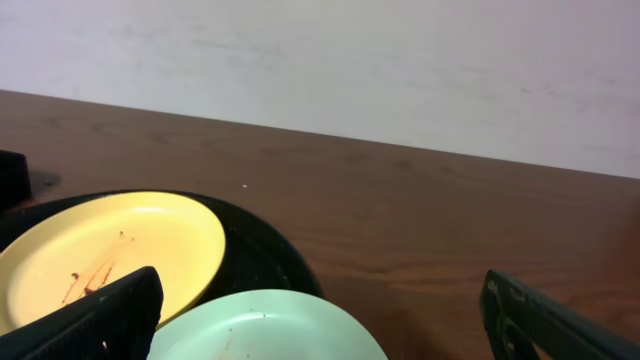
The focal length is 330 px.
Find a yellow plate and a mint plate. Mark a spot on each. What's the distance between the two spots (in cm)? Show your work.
Yellow plate: at (110, 249), depth: about 31.1 cm
Mint plate: at (271, 330), depth: about 24.8 cm
Offset across the image: about 17.1 cm
Depth offset = 31.1 - 24.8 = 6.3 cm
Total distance = sqrt(offset across the image^2 + depth offset^2) = sqrt(17.1^2 + 6.3^2) = 18.2 cm
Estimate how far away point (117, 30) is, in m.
0.556
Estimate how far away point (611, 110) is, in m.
0.553
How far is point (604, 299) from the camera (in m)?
0.332
